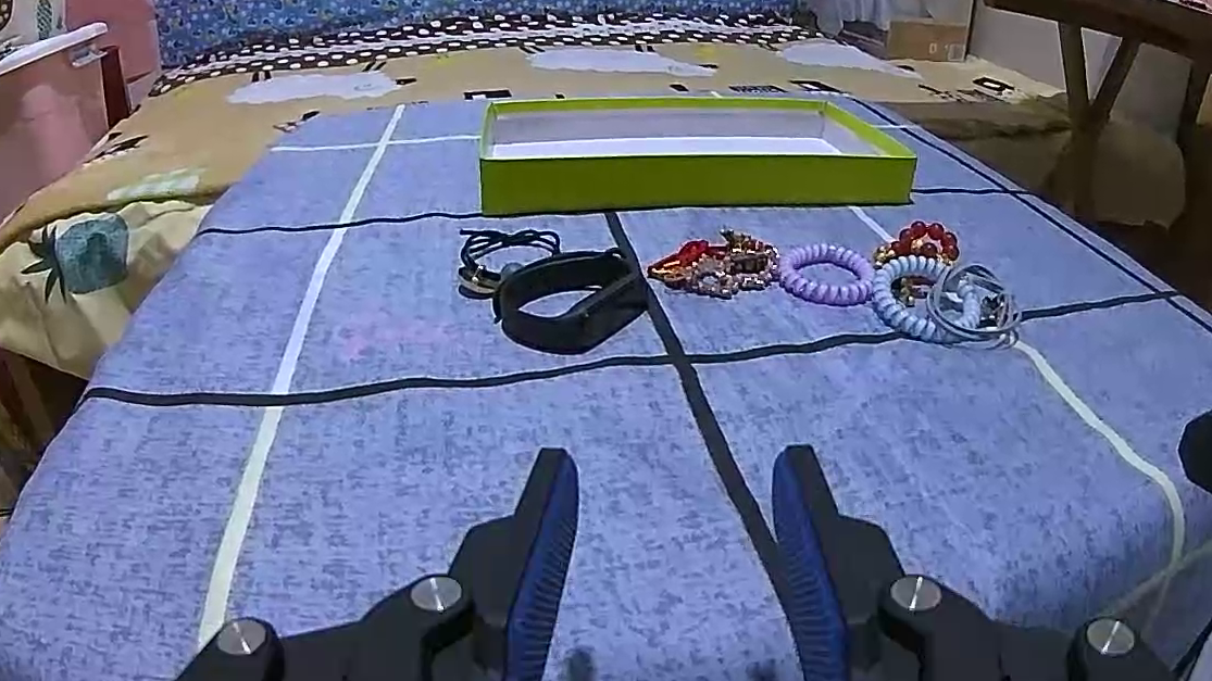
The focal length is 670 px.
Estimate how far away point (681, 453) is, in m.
0.213
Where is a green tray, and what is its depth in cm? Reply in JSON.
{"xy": [563, 136], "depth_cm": 50.3}
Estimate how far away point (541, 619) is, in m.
0.085
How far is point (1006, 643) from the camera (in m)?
0.070
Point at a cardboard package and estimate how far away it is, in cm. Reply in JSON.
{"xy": [913, 14], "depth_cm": 141.9}
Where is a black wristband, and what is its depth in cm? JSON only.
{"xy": [617, 303], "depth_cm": 28.1}
